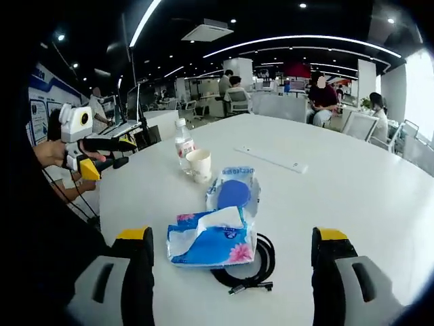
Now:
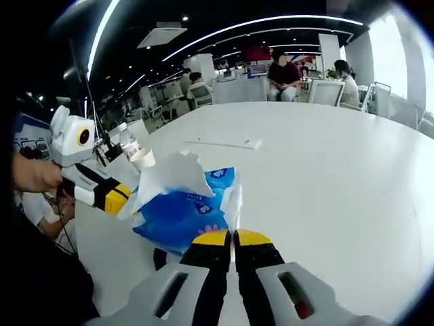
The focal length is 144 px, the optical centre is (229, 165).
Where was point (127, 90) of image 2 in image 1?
[164, 78]
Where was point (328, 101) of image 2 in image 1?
[361, 134]
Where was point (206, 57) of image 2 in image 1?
[246, 62]
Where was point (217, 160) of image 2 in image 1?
[267, 177]
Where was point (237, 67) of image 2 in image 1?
[274, 78]
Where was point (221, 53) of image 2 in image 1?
[261, 61]
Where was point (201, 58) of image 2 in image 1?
[242, 62]
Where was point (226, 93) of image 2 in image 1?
[266, 105]
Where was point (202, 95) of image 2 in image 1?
[239, 100]
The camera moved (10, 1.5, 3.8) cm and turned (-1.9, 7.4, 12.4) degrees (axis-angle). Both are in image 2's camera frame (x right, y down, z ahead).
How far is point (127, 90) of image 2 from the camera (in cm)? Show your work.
Match in image 1: (164, 78)
Lens distortion: too large to triangulate
Depth by eye ≈ 399.7 cm
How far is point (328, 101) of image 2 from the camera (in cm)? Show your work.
Match in image 1: (361, 134)
Lens distortion: too large to triangulate
Depth by eye ≈ 98.1 cm
